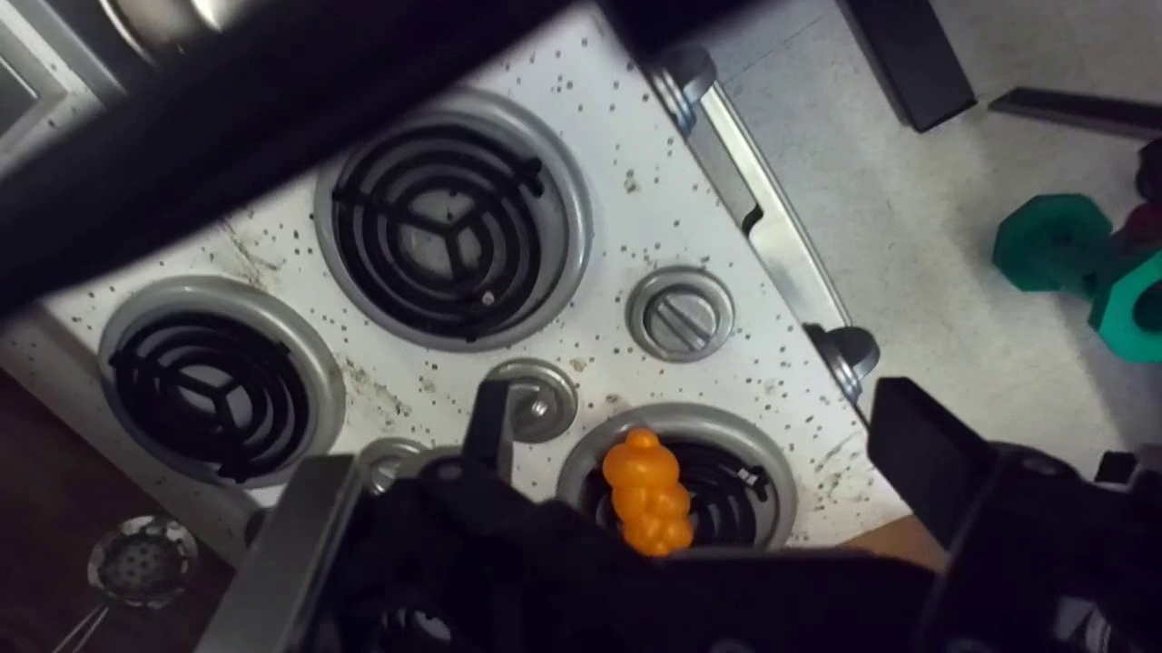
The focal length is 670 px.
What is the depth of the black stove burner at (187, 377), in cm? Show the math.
True size ≈ 10.4 cm
Edges: (123, 345), (303, 436)
Size in pixels = √((303 - 123)² + (436 - 345)²) = 202 px
Distance = focal length · true size / size in pixels = 670 · 10.4 / 202 = 34.5 cm
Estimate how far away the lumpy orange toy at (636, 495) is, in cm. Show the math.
True size ≈ 3.6 cm
Edges: (613, 504), (678, 482)
Size in pixels = √((678 - 613)² + (504 - 482)²) = 69 px
Distance = focal length · true size / size in pixels = 670 · 3.6 / 69 = 35.0 cm
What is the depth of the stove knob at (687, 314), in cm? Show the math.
True size ≈ 5.3 cm
Edges: (627, 314), (733, 314)
Size in pixels = 733 - 627 = 106 px
Distance = focal length · true size / size in pixels = 670 · 5.3 / 106 = 33.5 cm
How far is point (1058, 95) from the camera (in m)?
0.758
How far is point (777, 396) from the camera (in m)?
0.355
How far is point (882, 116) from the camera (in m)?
0.858
